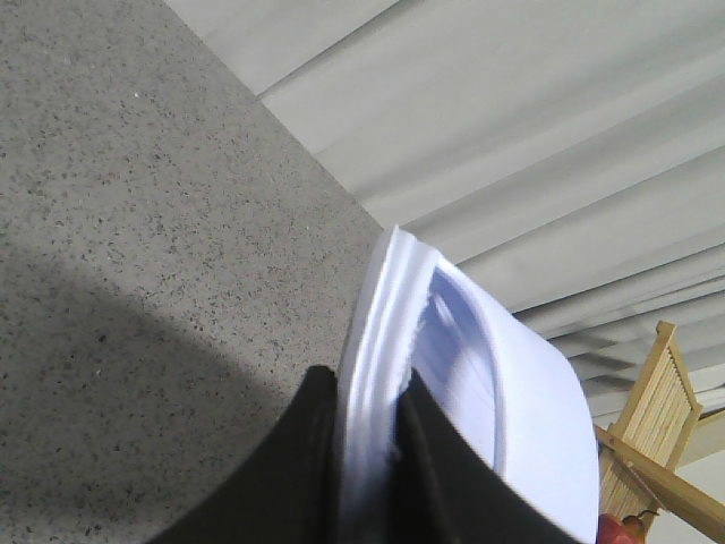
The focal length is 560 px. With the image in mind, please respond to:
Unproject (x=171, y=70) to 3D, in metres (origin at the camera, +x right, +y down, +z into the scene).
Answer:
(-0.145, -0.135, 0.427)

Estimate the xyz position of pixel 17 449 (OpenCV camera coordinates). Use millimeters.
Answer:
(-142, 82, 231)

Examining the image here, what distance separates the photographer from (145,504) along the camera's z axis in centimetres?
27.1

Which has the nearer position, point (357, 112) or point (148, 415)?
point (148, 415)

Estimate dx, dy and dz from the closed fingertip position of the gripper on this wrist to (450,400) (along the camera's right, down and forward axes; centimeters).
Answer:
(2.3, 0.6, 2.8)

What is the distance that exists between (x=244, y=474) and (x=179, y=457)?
0.252 m

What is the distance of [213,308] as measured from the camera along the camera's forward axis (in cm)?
37.0

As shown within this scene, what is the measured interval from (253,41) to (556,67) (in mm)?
296

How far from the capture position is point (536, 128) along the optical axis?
23.74 inches

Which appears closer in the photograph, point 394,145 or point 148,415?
point 148,415

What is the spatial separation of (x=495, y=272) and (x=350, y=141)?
34.4 centimetres

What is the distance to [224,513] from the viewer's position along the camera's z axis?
6.5 cm

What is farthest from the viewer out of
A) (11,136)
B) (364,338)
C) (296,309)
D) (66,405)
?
(296,309)

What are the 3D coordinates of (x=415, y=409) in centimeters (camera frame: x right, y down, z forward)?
(0.9, 2.7, 9.4)

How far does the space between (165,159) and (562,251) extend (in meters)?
0.596

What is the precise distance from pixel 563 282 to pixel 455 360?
75.6 cm

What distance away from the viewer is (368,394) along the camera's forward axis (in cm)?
9.8

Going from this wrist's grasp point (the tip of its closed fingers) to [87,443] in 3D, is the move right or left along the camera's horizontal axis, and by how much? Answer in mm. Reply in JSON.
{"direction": "left", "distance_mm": 126}

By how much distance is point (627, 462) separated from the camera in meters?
0.828

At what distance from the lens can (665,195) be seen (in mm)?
727

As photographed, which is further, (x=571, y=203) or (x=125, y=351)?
(x=571, y=203)

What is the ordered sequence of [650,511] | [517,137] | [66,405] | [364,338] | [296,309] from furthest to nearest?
[650,511] > [517,137] > [296,309] > [66,405] > [364,338]

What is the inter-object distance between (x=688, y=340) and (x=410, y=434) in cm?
115.2

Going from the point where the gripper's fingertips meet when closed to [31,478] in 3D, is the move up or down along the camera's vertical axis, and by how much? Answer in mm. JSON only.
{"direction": "down", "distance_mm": 61}

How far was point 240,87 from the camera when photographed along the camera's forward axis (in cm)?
51.3

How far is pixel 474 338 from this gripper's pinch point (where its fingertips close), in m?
0.043

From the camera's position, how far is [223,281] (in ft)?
1.278
